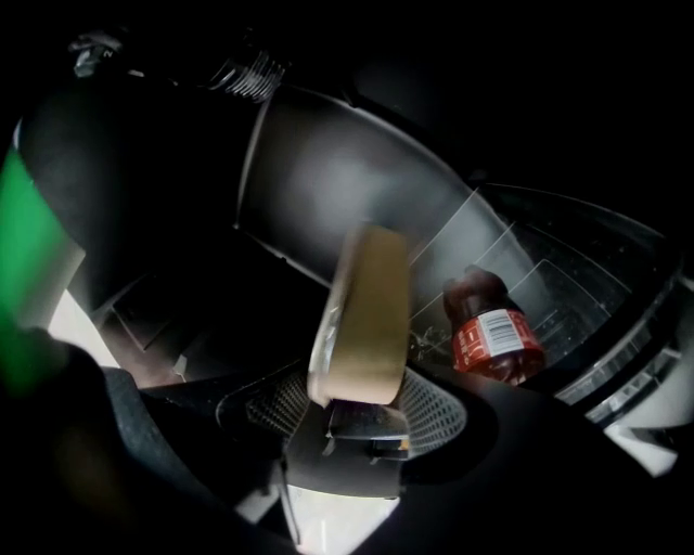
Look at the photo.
depth from camera for the spot at (x=378, y=146)
Use millimeters. Number only. Answer: 193
Guess how far the red-labelled bottle seen at (x=493, y=331) is from the lens. Use millimeters. Number only. Answer: 85
How far from the camera would you say the spot at (x=305, y=272) is? Use millimeters. Number only. Answer: 344
Checking: how far is the spot at (x=493, y=230) from my camera right now? Use millimeters. Number only. Answer: 204
i need the depth for the spot at (x=297, y=183)
Use millimeters. Number only. Answer: 251
Using depth, how far is the red-labelled bottle seen at (x=493, y=331) from the spot at (x=297, y=183)? Use millimeters. Number only. Answer: 318
What's the distance to the spot at (x=429, y=256) from the camera position? Use millimeters. Number only. Answer: 255
